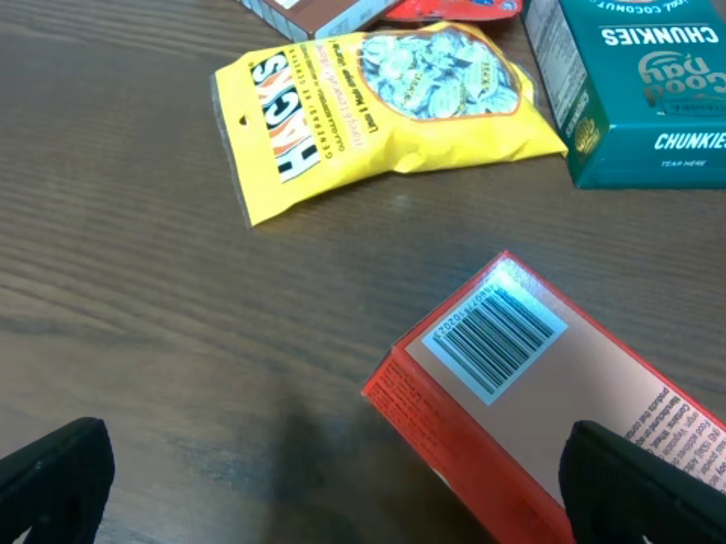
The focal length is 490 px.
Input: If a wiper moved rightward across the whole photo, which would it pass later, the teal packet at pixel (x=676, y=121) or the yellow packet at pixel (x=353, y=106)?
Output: the teal packet
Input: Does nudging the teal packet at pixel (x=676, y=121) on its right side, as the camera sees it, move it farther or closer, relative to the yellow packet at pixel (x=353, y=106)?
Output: closer
